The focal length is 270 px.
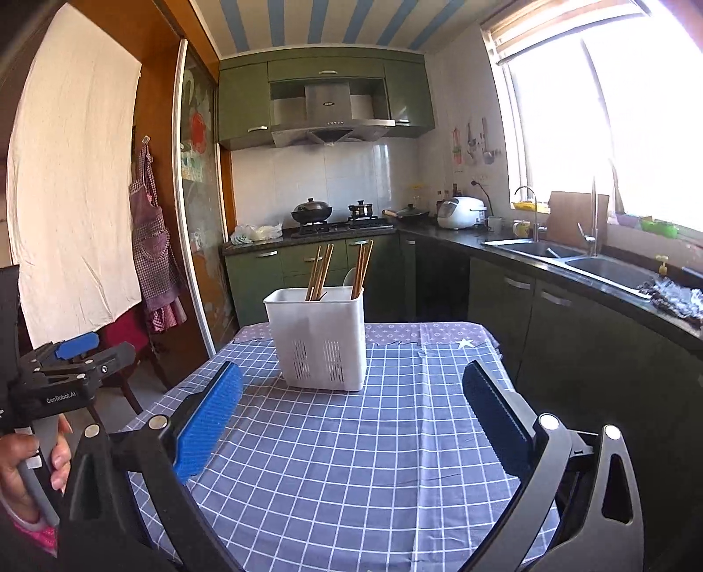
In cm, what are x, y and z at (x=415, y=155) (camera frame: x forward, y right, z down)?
(233.3, 63.9, -130.0)

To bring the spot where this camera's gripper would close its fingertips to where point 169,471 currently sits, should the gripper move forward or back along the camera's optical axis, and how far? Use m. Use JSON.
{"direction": "back", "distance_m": 0.083}

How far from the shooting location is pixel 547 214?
43.66 inches

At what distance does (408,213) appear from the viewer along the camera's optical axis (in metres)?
2.033

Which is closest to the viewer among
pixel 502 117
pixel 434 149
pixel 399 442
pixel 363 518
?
pixel 363 518

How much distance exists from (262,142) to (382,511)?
2.393 metres

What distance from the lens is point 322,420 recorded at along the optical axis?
35.2 cm

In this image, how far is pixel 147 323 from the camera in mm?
1251

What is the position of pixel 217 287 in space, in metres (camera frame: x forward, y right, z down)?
(1.640, -0.870, -0.019)

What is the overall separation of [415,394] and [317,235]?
5.331ft

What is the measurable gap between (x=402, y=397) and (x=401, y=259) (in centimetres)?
169.2

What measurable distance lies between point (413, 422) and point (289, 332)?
221mm

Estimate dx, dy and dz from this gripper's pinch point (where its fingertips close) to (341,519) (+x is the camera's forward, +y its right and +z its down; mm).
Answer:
(72, -9, 195)

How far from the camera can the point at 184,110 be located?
1080mm

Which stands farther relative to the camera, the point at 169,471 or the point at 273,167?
the point at 273,167

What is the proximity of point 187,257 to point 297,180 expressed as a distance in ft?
4.412

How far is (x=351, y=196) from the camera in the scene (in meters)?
2.335

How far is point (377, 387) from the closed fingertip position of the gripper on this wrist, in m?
0.314

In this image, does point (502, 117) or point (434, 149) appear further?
point (434, 149)

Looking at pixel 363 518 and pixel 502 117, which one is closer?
pixel 363 518

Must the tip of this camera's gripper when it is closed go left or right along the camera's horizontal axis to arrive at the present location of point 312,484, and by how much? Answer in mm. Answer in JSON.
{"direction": "left", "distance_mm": 43}

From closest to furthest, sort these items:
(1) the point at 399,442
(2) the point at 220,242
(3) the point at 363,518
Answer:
(3) the point at 363,518 < (1) the point at 399,442 < (2) the point at 220,242

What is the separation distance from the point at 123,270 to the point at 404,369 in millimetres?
1298

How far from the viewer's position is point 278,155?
211.7 cm

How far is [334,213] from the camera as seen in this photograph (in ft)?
7.682

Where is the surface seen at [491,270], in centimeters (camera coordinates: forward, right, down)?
(96.5, 56.0, -7.7)

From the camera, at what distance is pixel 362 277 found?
388mm
